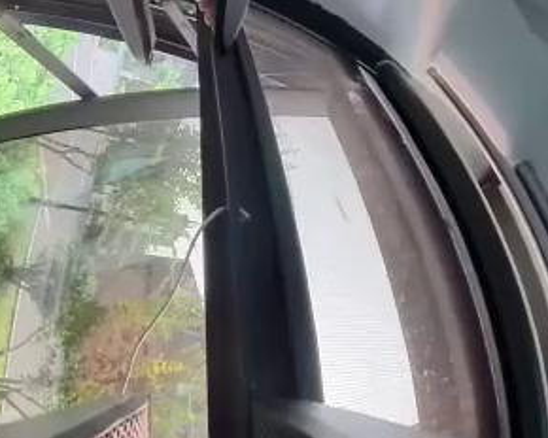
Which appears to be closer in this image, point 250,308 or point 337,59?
point 250,308

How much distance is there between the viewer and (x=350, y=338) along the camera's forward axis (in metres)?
0.312

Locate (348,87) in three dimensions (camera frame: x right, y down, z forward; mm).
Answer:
(129, -217, 482)

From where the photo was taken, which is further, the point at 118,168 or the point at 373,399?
the point at 118,168

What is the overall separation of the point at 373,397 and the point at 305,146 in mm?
353

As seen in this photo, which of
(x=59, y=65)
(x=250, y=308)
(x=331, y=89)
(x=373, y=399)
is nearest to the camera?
(x=250, y=308)

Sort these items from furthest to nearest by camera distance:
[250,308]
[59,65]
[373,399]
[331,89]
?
[331,89]
[59,65]
[373,399]
[250,308]

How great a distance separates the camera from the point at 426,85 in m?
0.543

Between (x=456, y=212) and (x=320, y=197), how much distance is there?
0.559 feet

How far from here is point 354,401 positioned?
0.901ft

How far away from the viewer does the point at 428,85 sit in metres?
0.544

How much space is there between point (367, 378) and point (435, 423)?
0.090m

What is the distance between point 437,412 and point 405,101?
1.338ft

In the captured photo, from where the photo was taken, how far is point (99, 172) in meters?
0.385

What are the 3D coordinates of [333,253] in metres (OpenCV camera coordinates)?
(0.074, 0.042, 0.365)

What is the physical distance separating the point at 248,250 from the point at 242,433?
71 mm

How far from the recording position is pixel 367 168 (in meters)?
0.426

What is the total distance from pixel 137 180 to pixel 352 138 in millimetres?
333

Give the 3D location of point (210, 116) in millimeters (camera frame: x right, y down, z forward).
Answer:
(-32, -56, 149)

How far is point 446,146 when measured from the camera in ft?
1.232

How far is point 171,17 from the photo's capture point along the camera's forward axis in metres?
0.345

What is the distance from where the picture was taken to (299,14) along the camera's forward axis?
38.0 cm

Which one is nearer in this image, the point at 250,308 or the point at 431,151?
the point at 250,308
